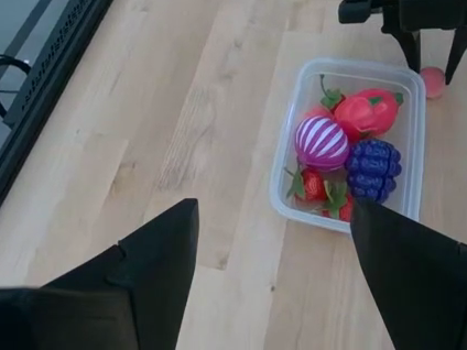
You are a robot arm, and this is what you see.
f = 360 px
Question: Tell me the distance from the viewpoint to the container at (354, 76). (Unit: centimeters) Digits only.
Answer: 36.4

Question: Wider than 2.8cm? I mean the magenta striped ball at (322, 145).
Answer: yes

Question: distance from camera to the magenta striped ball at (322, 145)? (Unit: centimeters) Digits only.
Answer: 32.1

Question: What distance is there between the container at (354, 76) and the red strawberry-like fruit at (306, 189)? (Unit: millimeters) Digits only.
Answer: 131

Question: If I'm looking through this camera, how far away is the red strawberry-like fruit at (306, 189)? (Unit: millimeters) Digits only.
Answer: 328

